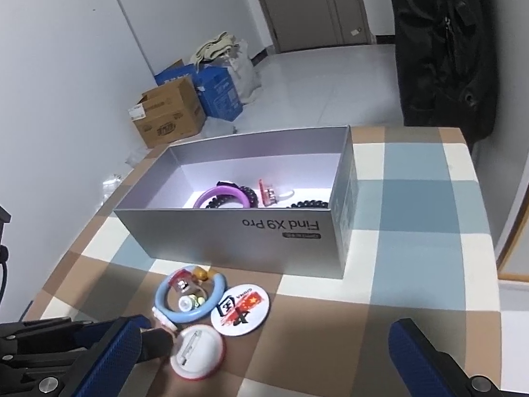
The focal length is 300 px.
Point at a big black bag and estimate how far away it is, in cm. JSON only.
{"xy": [459, 72], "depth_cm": 30.7}
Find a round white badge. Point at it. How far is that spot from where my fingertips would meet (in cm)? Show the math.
Where the fingertips would meet: pixel (269, 315), depth ≈ 12.9 cm
Round white badge: pixel (240, 311), depth ≈ 19.0 cm
Ahead = object depth - fingertip depth = 19.0 - 12.9 = 6.1 cm
Right of the fingertips ≈ -1.8 cm
Down from the fingertips ≈ 1.4 cm
Straight-line distance = sqrt(ahead^2 + right^2 + down^2) = sqrt(6.1^2 + (-1.8)^2 + 1.4^2) = 6.5 cm
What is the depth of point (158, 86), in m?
1.266
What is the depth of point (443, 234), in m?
0.188
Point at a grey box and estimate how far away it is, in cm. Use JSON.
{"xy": [312, 161], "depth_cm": 24.2}
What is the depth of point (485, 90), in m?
0.309
